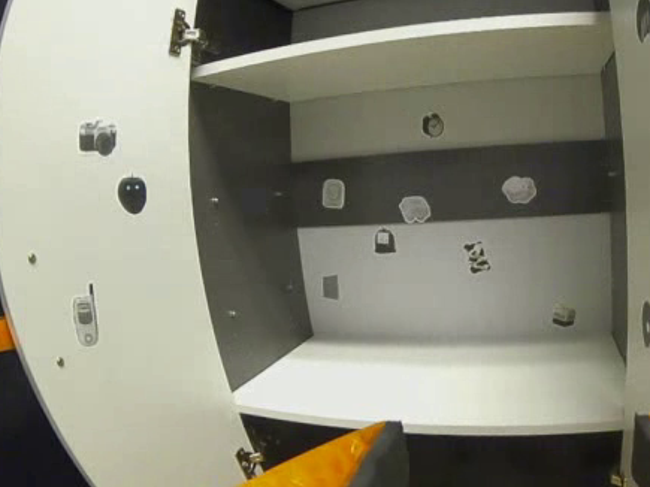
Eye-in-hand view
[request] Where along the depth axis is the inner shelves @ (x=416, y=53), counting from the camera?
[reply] about 31.2 centimeters
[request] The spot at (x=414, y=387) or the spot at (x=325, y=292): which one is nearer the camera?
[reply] the spot at (x=414, y=387)
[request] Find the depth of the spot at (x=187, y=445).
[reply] about 31.9 centimeters
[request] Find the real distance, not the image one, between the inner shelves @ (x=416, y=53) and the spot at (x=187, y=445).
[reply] about 35.9 centimeters
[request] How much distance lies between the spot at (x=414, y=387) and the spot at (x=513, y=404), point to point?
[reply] about 8.5 centimeters
